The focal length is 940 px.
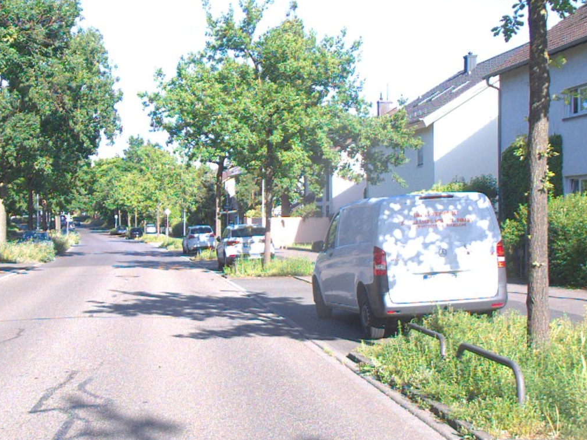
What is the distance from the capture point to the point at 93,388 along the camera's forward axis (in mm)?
8877

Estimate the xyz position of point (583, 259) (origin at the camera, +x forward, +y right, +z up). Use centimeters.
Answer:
(2112, 624, -82)

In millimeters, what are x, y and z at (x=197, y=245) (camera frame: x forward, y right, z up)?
(55272, -5654, -1444)

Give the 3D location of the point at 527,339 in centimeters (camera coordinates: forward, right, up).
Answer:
(906, 217, -106)

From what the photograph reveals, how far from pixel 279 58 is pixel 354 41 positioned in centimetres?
239

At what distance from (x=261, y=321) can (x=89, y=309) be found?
11.9 feet

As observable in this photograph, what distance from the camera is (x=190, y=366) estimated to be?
10.3m

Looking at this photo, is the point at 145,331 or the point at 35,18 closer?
the point at 145,331

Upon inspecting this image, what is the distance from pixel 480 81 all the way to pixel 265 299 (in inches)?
1160

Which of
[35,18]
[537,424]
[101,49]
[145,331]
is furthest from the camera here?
[101,49]

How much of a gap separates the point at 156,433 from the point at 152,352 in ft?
14.8

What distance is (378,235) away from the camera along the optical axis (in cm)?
1278

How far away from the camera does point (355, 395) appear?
8819mm

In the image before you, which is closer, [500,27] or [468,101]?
[500,27]

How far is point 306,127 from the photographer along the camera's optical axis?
2799 cm

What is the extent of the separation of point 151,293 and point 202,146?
75.5 feet

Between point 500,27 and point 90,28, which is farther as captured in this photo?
point 90,28

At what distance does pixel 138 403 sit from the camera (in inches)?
318

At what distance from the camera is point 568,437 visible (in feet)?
22.5

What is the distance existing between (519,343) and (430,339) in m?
1.67

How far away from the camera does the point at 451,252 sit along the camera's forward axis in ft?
42.0

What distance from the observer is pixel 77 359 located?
35.3 ft

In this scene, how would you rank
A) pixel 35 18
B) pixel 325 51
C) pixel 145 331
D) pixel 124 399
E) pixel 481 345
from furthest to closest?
pixel 325 51
pixel 35 18
pixel 145 331
pixel 481 345
pixel 124 399
